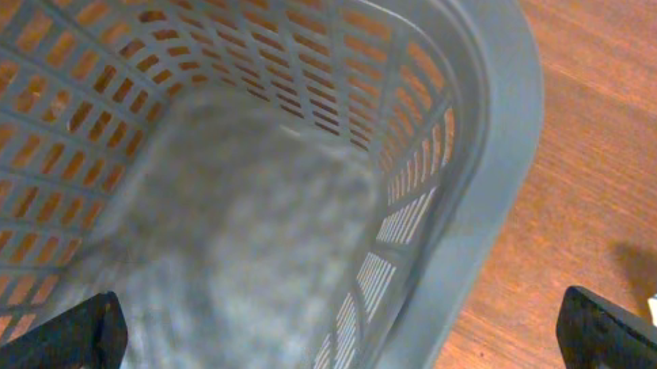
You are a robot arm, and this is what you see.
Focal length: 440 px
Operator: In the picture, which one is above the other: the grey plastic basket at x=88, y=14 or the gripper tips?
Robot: The grey plastic basket at x=88, y=14.
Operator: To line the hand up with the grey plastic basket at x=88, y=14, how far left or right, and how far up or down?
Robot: 17.5 cm left and 2.9 cm up.
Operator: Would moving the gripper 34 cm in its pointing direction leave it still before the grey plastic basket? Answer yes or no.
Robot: No.
